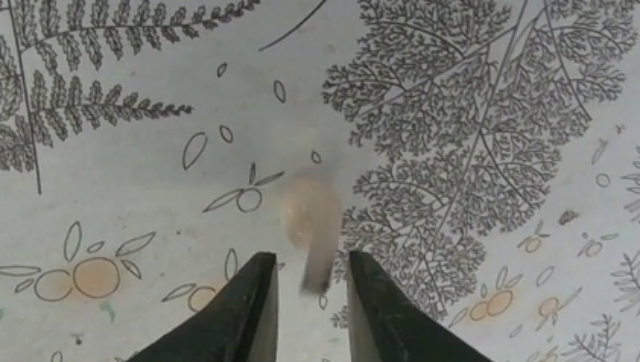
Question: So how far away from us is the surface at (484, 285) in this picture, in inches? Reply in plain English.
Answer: Roughly 8.5 in from the viewpoint.

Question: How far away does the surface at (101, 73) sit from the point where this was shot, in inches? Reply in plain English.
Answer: 5.2 in from the camera.

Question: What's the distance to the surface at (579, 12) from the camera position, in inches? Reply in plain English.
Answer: It's 6.6 in away.

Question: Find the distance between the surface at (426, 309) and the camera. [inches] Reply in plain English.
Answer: Looks like 8.3 in.

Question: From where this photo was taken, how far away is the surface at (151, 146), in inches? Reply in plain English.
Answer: The camera is 5.7 in from the surface at (151, 146).

